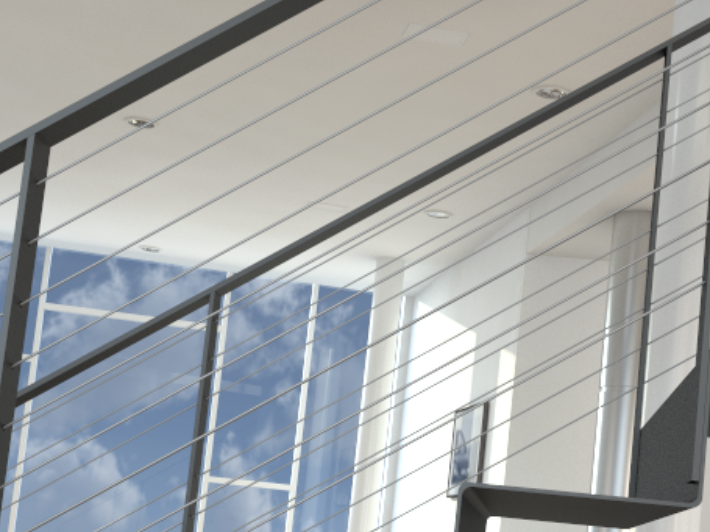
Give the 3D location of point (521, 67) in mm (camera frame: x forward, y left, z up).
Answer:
(4240, -508, 598)

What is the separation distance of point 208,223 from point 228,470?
169 cm

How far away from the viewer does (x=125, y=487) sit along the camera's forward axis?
7759 mm

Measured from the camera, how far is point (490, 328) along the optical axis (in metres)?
6.19

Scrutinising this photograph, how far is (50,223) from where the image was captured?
729cm

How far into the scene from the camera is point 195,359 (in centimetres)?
795

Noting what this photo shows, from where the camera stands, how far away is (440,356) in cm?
717

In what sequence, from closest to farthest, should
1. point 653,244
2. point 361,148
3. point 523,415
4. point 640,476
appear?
point 640,476 → point 653,244 → point 361,148 → point 523,415

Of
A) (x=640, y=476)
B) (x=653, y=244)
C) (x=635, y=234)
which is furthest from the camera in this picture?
(x=635, y=234)

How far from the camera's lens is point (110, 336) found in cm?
789

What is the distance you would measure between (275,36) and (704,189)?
5.42 ft

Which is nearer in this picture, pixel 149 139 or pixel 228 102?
pixel 228 102

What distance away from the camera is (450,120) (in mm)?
4830

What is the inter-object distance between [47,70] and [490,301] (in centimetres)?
232

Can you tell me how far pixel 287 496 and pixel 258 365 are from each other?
772 mm

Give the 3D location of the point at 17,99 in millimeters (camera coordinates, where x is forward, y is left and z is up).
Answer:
(5198, 1215, 597)

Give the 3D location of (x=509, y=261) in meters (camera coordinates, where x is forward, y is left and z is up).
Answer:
(6.03, -0.67, 0.02)

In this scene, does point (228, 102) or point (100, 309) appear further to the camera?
point (100, 309)

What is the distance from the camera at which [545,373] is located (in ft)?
18.6

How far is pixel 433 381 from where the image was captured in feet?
23.9

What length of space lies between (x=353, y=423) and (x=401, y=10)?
442cm

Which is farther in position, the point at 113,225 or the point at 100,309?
the point at 100,309

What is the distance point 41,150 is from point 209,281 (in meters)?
6.51
